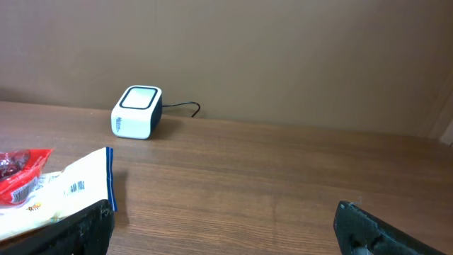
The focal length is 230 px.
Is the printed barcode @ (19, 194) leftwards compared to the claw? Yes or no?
Yes.

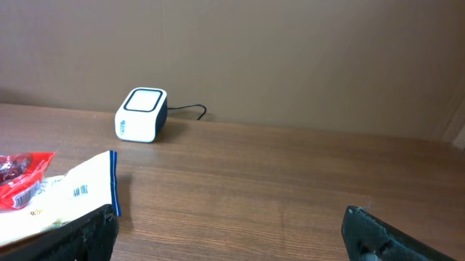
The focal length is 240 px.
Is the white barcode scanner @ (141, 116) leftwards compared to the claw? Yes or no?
Yes.

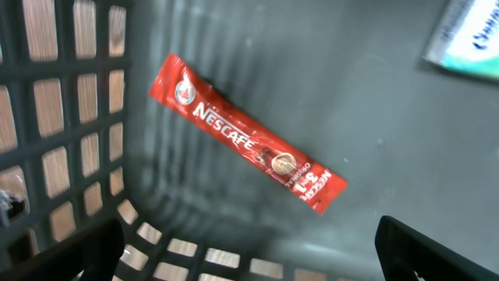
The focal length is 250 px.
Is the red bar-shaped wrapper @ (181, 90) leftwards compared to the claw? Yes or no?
Yes.

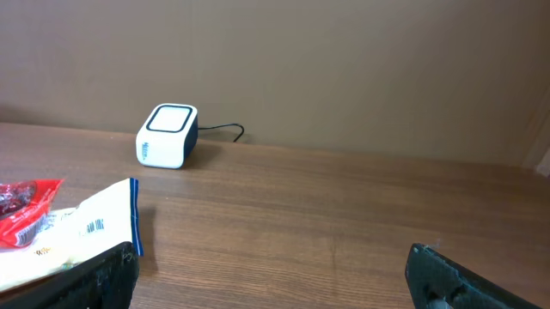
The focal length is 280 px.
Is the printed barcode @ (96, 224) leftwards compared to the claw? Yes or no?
Yes.

